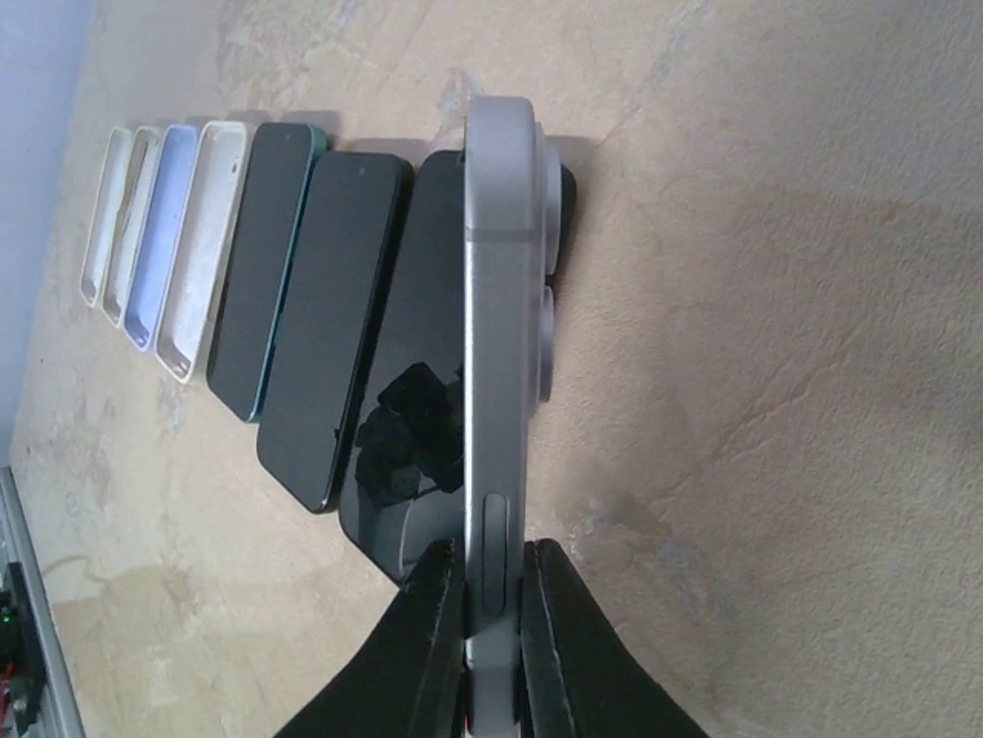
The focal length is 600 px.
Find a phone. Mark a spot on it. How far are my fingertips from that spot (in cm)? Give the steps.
Where the fingertips would meet: pixel (495, 575), depth ≈ 9.6 cm
Phone: pixel (284, 152), depth ≈ 28.9 cm
Ahead = object depth - fingertip depth = 28.9 - 9.6 = 19.3 cm
Right of the fingertips ≈ -10.1 cm
Down from the fingertips ≈ -13.6 cm
Straight-line distance = √(ahead² + right² + down²) = √(19.3² + (-10.1)² + (-13.6)²) = 25.7 cm
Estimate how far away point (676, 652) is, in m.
0.143
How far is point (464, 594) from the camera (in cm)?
8.0
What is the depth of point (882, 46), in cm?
12.5
